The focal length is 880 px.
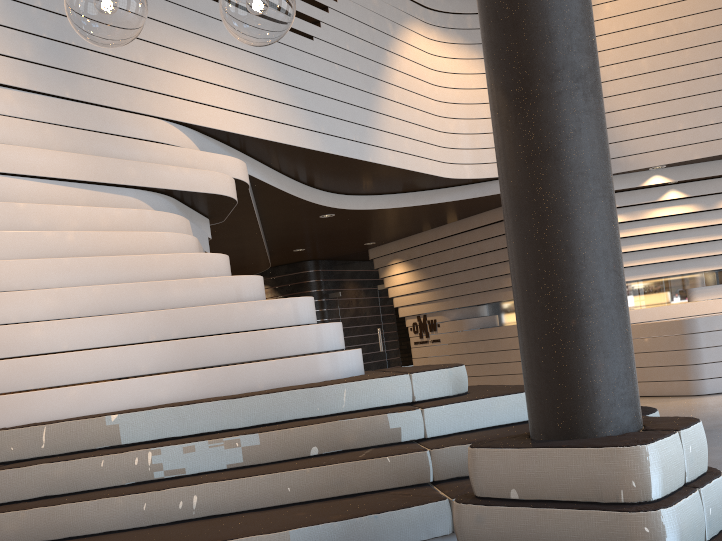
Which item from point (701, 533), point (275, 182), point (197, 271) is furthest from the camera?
point (275, 182)

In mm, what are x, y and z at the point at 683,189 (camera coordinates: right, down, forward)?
(3885, -963, 10805)

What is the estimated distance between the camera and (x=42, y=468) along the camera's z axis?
13.6ft

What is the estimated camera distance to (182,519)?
13.3ft

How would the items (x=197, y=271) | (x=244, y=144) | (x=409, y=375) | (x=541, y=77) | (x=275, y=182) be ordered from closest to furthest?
(x=541, y=77), (x=409, y=375), (x=197, y=271), (x=244, y=144), (x=275, y=182)

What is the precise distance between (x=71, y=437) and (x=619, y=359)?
280 centimetres

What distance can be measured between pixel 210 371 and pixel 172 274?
83 cm

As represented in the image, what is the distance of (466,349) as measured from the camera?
13.6m

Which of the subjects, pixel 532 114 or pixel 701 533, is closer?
pixel 701 533

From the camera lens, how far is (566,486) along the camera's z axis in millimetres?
2684

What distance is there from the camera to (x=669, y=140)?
408 inches

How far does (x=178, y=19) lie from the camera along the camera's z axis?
266 inches

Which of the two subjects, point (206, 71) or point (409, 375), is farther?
point (206, 71)

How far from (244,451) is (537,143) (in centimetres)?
228

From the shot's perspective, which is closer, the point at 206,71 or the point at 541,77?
the point at 541,77

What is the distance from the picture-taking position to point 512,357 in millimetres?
12781

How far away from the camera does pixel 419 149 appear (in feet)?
32.5

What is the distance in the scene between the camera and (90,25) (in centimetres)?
185

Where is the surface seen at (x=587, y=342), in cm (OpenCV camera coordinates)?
(73, 23, 283)

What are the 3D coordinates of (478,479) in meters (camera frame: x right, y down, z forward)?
(0.40, 0.70, 2.91)

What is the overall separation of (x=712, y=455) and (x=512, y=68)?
4.25 m

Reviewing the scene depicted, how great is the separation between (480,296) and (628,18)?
4.40 m

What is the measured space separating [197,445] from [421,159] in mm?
6160
